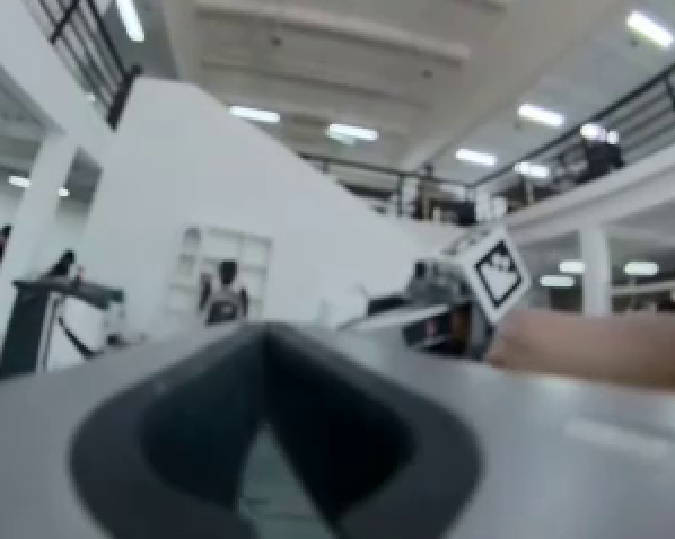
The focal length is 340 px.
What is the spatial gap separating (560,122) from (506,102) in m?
2.69

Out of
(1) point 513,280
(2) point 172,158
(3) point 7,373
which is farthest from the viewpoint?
(2) point 172,158

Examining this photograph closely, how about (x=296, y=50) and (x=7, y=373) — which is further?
(x=296, y=50)

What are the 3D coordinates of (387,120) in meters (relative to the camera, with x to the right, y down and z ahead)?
(1.424, -3.793, 8.391)

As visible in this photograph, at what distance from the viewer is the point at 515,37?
4.67 meters

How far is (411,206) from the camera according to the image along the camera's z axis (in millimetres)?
6274

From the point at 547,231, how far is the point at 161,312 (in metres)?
4.89

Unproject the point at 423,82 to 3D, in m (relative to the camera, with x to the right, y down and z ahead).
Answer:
(2.047, -3.935, 6.711)

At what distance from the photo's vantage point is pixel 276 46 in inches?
224.33

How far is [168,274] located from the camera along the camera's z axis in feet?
10.60

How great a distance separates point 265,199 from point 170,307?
1.52 metres

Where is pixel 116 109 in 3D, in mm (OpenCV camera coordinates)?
(-2637, -1807, 3168)

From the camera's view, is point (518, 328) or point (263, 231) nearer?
point (518, 328)

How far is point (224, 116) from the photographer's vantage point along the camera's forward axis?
355.5cm

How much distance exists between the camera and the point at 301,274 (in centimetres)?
367.1

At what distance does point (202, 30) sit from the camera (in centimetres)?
519.0

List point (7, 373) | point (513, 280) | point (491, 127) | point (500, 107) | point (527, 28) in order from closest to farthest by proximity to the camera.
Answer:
point (513, 280) → point (7, 373) → point (527, 28) → point (500, 107) → point (491, 127)

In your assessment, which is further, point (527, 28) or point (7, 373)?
point (527, 28)

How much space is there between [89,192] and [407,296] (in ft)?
20.06

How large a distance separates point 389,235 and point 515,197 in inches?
123.96

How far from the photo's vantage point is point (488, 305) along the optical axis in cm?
31.5

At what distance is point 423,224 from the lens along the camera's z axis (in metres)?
5.98

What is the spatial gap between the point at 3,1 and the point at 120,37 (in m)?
4.96
